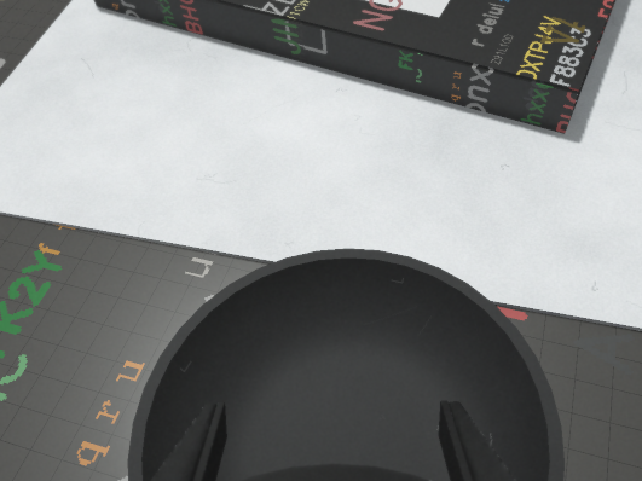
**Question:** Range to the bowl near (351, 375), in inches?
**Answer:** 6.3 inches

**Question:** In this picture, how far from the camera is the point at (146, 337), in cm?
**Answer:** 17.7 centimetres

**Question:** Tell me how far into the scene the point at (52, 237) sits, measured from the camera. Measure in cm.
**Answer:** 20.1 centimetres

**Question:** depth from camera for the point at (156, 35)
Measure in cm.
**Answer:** 25.7 centimetres

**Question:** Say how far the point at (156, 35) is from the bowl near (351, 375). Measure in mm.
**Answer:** 170 millimetres

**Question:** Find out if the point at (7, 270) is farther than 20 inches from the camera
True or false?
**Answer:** false

